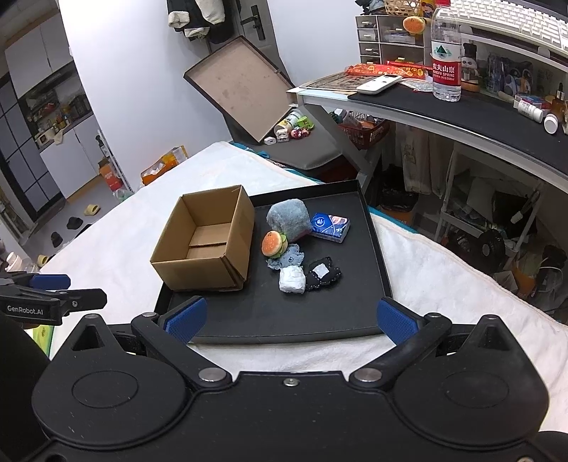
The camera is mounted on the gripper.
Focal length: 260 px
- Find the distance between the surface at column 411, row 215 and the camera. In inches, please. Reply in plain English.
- Maybe 35.7 inches.
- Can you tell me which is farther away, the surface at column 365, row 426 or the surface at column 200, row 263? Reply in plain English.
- It's the surface at column 200, row 263.
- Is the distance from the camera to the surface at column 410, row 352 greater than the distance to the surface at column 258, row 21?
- no
